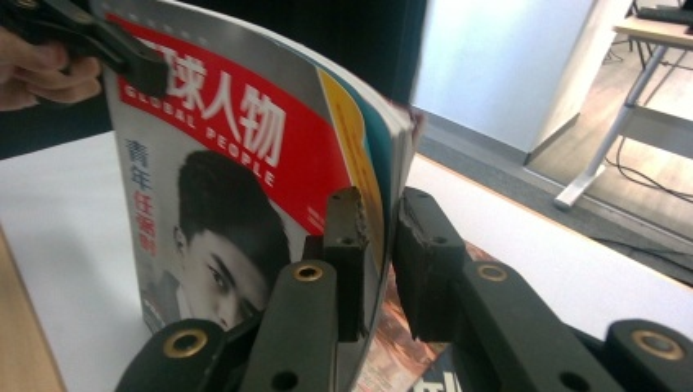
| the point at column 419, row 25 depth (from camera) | 163.9 centimeters |
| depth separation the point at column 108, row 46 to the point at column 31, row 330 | 11.2 centimeters |
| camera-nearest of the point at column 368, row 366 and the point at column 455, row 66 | the point at column 368, row 366 |
